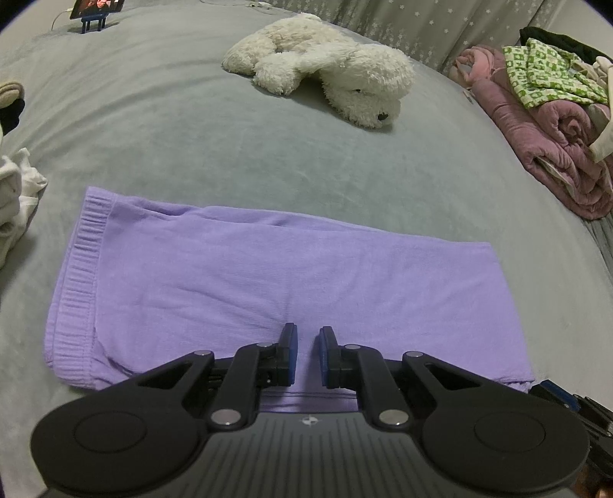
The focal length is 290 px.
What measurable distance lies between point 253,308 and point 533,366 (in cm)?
29.5

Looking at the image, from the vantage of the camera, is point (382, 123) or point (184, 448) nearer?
point (184, 448)

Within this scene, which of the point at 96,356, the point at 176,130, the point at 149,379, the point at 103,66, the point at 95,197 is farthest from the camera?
the point at 103,66

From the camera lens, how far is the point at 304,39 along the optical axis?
0.336 m

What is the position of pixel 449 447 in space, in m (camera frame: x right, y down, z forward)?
(0.030, 0.039, 0.046)

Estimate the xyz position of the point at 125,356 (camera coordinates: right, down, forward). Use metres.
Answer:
(-0.089, 0.045, 0.113)

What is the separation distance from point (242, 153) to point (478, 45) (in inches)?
92.36

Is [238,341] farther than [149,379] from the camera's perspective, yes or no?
Yes

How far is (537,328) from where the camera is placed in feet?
0.848

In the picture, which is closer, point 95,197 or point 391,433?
point 391,433

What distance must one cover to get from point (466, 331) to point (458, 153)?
0.368 m

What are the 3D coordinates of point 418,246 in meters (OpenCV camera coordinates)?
(0.096, -0.014, 0.237)

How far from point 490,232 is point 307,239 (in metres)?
0.275

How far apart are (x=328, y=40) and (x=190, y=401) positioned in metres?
0.452

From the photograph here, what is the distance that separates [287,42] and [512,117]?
80.9 cm

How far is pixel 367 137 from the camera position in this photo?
0.338 m

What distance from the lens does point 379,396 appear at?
6.8cm

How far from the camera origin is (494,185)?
0.426m

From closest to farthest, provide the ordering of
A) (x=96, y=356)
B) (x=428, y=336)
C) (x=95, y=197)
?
(x=96, y=356), (x=95, y=197), (x=428, y=336)

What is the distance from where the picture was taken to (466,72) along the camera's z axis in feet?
4.565

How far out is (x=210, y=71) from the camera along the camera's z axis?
12.64 inches

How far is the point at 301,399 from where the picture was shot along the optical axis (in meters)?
0.139

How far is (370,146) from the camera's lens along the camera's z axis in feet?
1.069
